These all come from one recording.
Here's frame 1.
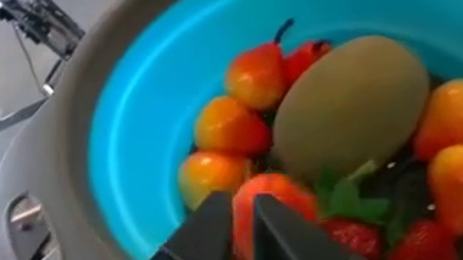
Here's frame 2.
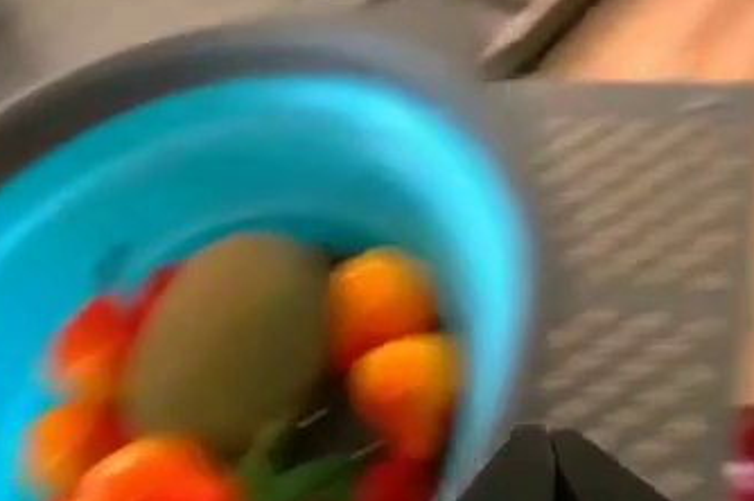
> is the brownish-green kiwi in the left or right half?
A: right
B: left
B
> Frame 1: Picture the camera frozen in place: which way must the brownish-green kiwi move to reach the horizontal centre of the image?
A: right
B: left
B
